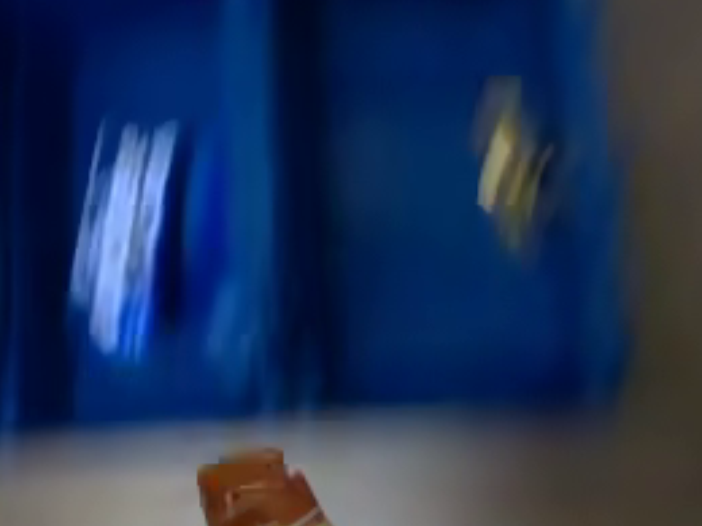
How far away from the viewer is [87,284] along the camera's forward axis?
329 mm

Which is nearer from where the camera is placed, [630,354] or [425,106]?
[630,354]

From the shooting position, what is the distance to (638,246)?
0.319 metres

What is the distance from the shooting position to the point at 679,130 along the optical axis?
328 millimetres

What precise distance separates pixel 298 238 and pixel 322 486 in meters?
0.094

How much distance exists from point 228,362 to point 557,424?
0.393ft

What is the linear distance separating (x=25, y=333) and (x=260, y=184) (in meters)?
0.104

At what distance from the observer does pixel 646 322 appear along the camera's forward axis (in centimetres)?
31.2

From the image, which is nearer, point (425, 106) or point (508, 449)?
point (508, 449)

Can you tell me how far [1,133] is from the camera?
296mm

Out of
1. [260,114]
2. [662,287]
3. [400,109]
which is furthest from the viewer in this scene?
[400,109]

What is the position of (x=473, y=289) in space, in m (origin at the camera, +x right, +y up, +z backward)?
(0.044, -0.010, -0.317)

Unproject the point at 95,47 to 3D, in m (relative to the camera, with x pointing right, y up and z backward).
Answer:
(-0.099, 0.083, -0.346)

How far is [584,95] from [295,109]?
9.2 cm

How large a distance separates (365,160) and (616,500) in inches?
5.98

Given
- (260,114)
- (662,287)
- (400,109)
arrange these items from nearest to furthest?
(260,114)
(662,287)
(400,109)

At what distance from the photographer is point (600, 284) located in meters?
0.249

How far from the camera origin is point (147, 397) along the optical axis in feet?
1.057

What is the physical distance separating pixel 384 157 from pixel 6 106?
135 mm

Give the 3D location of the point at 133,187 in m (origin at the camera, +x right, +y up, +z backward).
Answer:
(-0.081, 0.028, -0.331)

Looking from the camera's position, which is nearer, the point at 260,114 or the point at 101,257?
the point at 260,114

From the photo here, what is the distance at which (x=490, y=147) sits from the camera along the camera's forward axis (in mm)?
330

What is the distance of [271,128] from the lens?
0.847 ft
